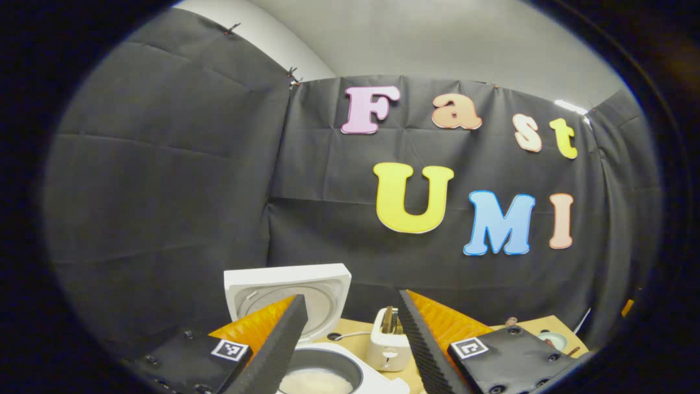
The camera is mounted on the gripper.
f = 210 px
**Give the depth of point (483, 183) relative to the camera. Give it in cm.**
About 76.0 centimeters from the camera.

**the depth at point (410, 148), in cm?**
Looks like 87.5 centimeters.

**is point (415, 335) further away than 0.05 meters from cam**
yes

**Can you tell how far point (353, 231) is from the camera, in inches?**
It's 34.5 inches away.

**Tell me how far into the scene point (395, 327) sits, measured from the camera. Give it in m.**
Around 0.489 meters.

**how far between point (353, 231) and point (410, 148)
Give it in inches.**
They're about 19.0 inches apart.

